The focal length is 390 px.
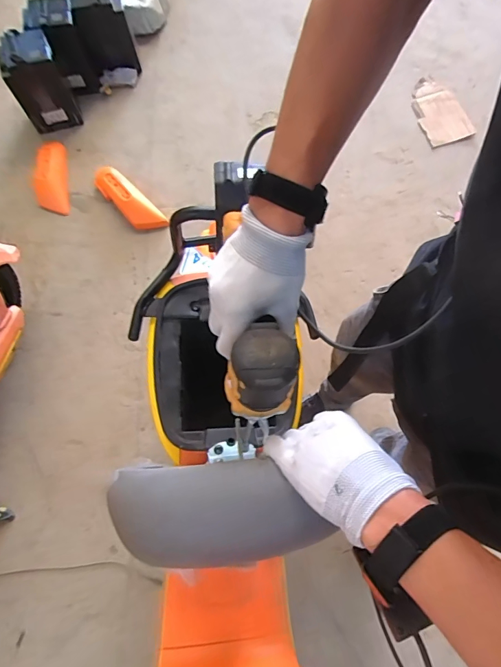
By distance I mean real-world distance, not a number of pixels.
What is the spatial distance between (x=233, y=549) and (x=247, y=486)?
0.179ft

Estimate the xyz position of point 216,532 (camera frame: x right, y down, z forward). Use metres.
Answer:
(-0.026, 0.162, 0.318)

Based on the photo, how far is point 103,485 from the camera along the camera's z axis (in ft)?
4.079

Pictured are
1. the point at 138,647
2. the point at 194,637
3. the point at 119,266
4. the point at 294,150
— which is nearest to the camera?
the point at 294,150

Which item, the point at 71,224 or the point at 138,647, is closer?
the point at 138,647

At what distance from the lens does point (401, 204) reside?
151.7 centimetres

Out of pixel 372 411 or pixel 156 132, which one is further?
pixel 156 132

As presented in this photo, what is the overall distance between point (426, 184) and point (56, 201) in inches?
56.62

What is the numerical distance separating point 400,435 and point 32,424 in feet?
3.733

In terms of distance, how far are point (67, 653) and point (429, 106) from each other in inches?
90.60

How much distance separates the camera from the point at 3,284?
4.081ft

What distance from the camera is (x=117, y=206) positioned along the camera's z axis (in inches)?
62.67

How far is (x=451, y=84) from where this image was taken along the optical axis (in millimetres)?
1693

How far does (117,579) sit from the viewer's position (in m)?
1.128

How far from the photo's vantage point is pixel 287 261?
0.335 meters

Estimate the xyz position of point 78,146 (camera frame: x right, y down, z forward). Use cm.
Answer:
(-67.8, -74.7, 169.3)

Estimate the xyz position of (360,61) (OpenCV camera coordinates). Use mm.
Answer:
(85, -204, 299)

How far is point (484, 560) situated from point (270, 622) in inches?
33.67

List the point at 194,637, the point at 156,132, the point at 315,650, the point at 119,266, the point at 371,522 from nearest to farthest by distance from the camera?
the point at 371,522
the point at 194,637
the point at 315,650
the point at 119,266
the point at 156,132

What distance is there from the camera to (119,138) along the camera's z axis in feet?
5.618

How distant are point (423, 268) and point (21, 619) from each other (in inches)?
54.96

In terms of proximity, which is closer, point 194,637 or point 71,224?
point 194,637

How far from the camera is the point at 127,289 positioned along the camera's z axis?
1.466 metres
